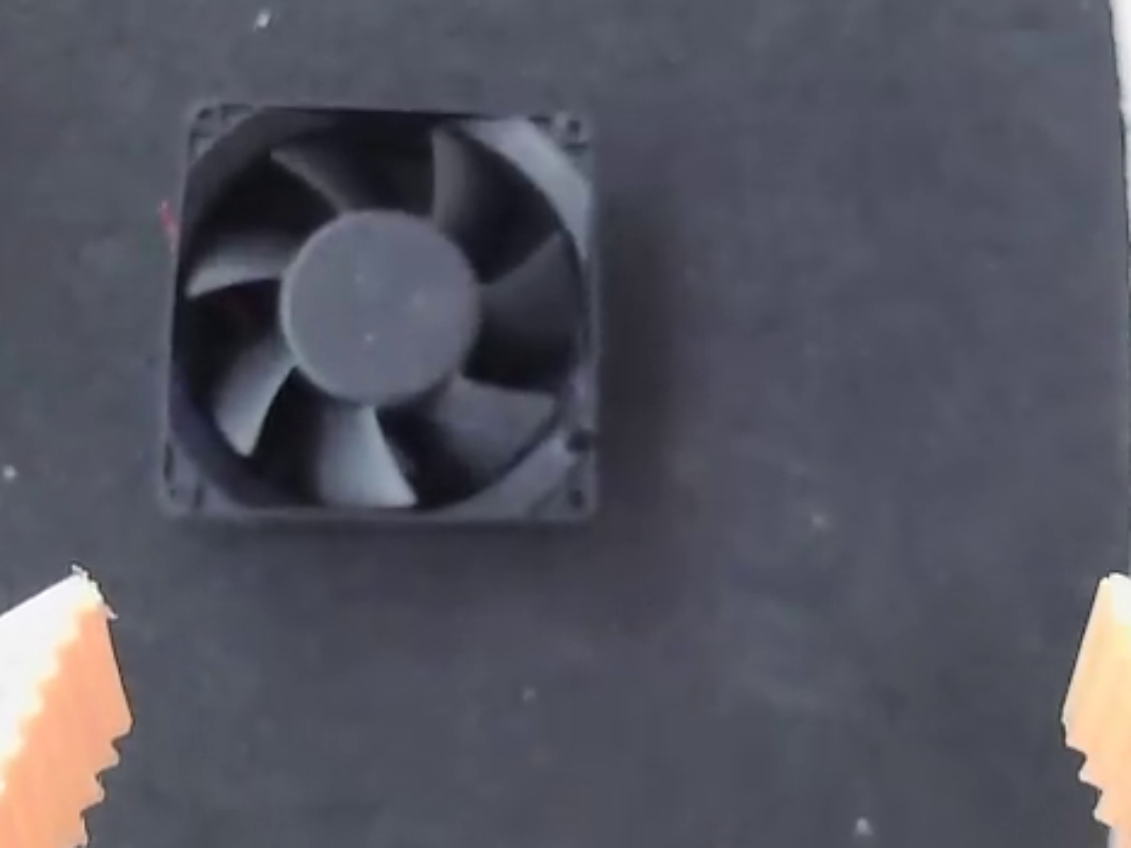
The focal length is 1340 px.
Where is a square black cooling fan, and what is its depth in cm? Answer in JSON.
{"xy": [385, 298], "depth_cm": 28.3}
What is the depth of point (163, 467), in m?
0.265
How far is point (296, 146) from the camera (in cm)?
28.8
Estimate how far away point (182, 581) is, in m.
0.294
